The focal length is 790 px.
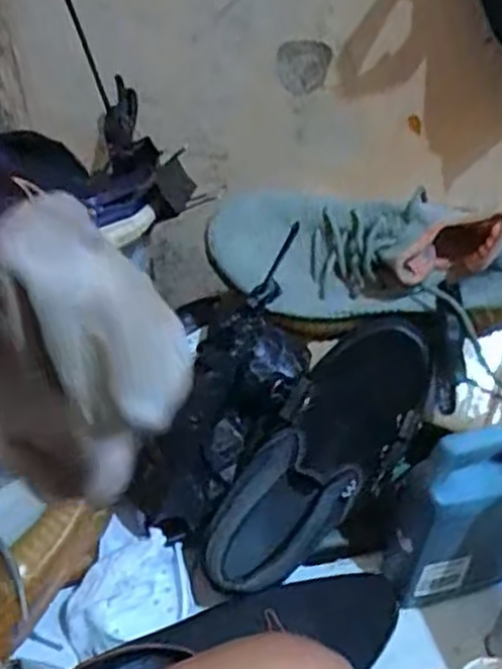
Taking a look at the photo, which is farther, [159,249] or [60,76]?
[159,249]

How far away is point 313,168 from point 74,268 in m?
0.634

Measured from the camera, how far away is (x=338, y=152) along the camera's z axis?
80.7 cm

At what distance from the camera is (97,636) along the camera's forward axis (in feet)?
2.055

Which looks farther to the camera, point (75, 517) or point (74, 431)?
point (75, 517)

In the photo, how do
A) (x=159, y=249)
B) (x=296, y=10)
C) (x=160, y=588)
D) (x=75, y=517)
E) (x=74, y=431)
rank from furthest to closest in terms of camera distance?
(x=159, y=249)
(x=296, y=10)
(x=160, y=588)
(x=75, y=517)
(x=74, y=431)

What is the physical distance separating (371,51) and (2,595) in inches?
21.71

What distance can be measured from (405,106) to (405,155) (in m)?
0.048

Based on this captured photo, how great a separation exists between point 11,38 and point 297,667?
2.092ft

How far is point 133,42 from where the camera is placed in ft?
2.531

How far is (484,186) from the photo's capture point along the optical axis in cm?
78.9

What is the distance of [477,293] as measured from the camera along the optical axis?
0.685 metres

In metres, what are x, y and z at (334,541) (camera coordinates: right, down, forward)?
(0.080, 0.197, 0.733)

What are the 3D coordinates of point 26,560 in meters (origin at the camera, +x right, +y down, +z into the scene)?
(-0.166, 0.167, 0.565)

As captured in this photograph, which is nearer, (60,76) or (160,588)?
(160,588)

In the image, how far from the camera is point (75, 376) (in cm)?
22.6

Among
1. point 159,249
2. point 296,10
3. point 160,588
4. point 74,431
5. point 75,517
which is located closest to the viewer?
point 74,431

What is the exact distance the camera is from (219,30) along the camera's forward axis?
0.771 metres

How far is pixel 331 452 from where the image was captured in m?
0.690

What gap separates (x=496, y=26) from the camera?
68.2 cm

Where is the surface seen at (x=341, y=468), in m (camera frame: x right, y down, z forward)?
(0.081, 0.119, 0.688)

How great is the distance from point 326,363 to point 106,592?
27.7 centimetres

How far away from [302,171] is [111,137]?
0.642 ft
